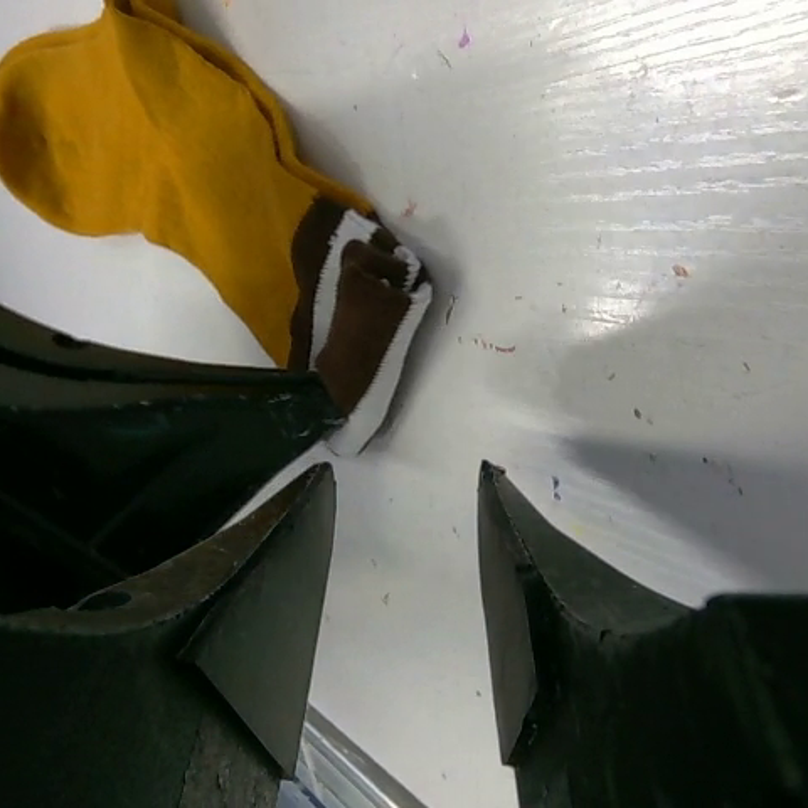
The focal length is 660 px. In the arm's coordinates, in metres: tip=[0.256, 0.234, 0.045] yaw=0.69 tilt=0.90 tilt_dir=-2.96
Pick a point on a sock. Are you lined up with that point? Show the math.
Sock: pixel (132, 127)
Spot straight below the gripper: (506, 431)
Gap right in the image ≈ -0.184 m
Gap up in the image ≈ 0.062 m
Image right, in the arm's axes = (cos(yaw), sin(yaw)) = (cos(0.69), sin(0.69)) = (0.771, 0.637)
Image up, in the arm's axes = (-sin(yaw), cos(yaw)) = (-0.637, 0.771)
Move = gap right × image right + gap up × image up = -0.184 × (0.771, 0.637) + 0.062 × (-0.637, 0.771) = (-0.181, -0.069) m
Goal = tip + move = (0.256, 0.234) + (-0.181, -0.069) = (0.075, 0.165) m
Length of the move = √((-0.181)² + (-0.069)²) = 0.194 m
Lined up (within 0.02 m)? 0.194 ≥ 0.02, so no
